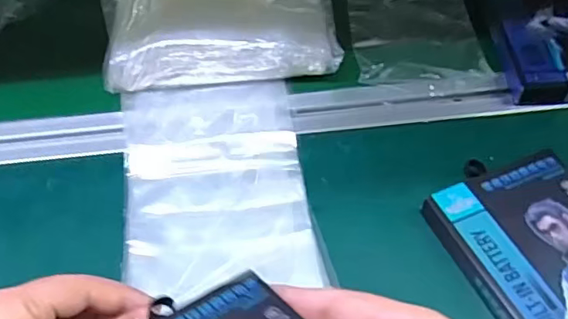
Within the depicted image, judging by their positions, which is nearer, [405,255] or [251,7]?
[405,255]

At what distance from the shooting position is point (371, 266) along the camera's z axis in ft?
1.141

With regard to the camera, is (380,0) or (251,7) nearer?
(251,7)

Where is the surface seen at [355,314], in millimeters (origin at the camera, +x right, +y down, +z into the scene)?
(32, 71, 255)

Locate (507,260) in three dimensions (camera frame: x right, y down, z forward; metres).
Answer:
(0.127, 0.058, 0.329)

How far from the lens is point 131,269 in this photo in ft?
1.081

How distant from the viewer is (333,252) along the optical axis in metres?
0.350

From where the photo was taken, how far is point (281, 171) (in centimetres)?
37.9

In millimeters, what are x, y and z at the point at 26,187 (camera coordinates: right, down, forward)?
(-177, 19, 367)

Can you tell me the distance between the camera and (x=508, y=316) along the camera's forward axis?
31.8 cm

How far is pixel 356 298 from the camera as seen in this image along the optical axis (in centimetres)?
26.0

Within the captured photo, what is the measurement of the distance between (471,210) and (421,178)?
51 mm

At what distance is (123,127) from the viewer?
0.400 m

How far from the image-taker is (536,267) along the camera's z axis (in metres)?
0.328

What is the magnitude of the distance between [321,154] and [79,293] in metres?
0.196

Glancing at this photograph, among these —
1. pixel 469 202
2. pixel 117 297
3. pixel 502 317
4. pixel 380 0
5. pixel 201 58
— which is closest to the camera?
pixel 117 297

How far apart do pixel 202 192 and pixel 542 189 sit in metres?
0.215

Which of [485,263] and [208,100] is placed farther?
[208,100]

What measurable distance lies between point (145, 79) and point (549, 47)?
0.304m

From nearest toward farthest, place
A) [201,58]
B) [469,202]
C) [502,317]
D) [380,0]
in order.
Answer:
[502,317] < [469,202] < [201,58] < [380,0]

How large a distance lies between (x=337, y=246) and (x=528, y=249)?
11.0 cm

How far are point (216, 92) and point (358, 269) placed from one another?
17.6 centimetres

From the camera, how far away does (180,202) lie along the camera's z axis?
363mm
